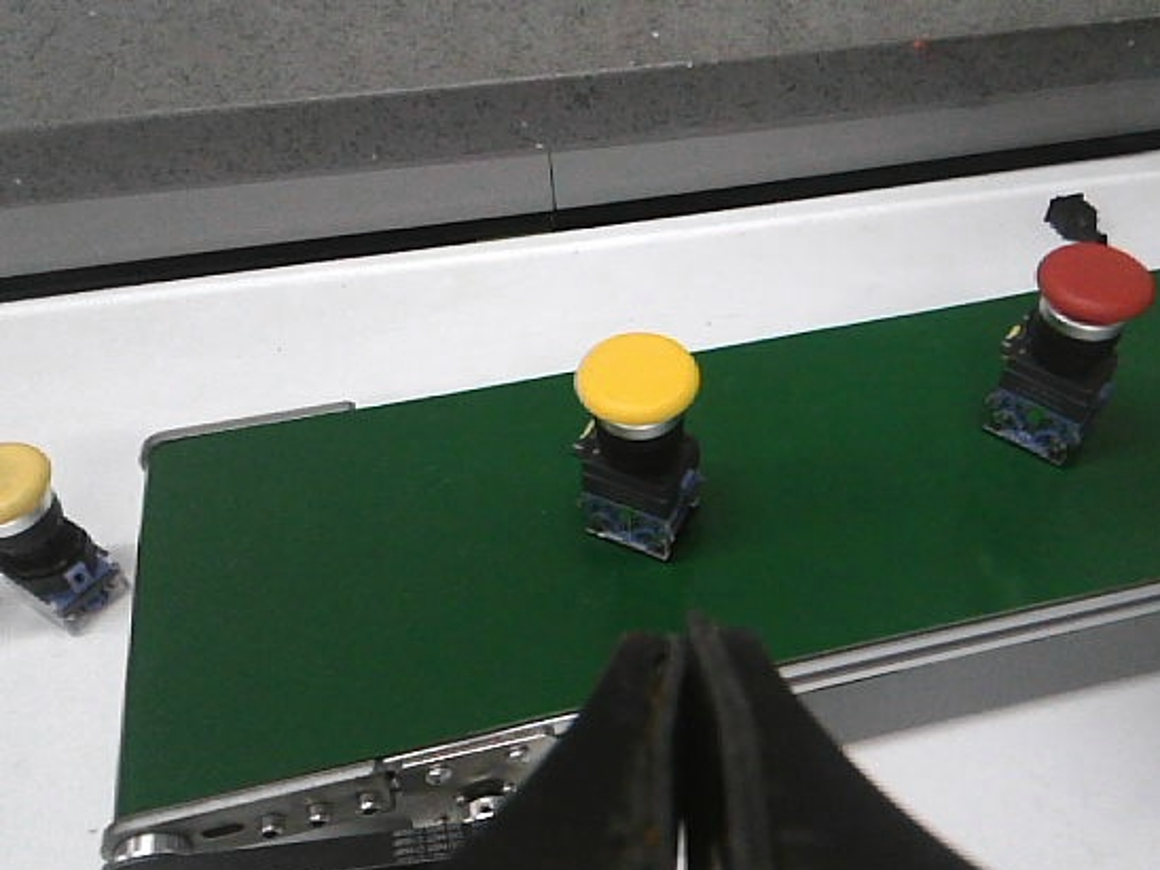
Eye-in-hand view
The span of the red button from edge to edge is 38 mm.
